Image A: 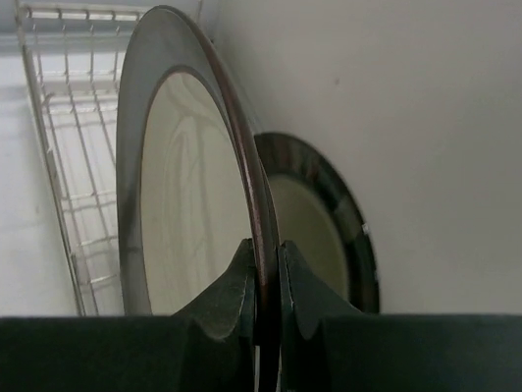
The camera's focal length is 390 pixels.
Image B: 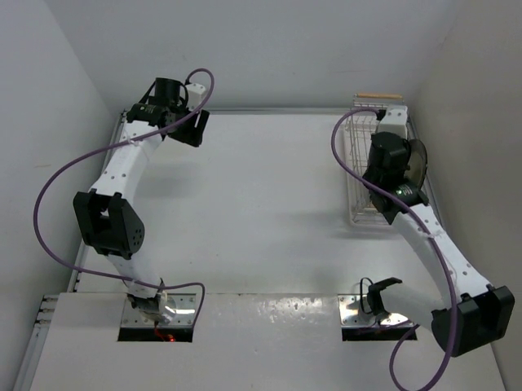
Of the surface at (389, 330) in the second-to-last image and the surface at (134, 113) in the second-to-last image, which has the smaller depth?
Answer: the surface at (389, 330) in the second-to-last image
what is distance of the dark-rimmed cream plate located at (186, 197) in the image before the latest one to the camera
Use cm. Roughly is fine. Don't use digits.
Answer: twenty-two centimetres
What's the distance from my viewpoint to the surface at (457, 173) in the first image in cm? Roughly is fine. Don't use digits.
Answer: thirty-seven centimetres
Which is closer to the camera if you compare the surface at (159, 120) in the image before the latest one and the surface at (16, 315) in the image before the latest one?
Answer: the surface at (159, 120) in the image before the latest one
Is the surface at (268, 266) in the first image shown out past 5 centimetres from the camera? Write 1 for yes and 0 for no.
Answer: 1
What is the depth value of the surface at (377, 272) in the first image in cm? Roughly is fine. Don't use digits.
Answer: twenty-two centimetres
